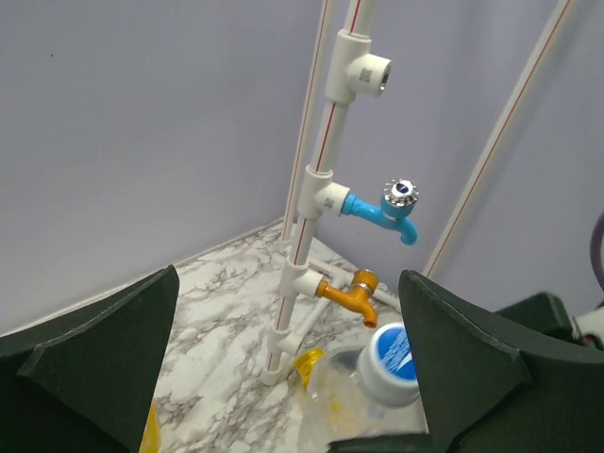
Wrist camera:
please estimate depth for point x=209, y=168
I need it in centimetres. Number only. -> 87.5
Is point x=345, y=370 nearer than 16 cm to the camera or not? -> no
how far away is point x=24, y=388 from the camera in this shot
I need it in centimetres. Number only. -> 6.7
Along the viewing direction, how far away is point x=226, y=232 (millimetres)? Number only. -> 1045
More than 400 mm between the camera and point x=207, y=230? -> yes
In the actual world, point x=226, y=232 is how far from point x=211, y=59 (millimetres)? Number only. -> 469
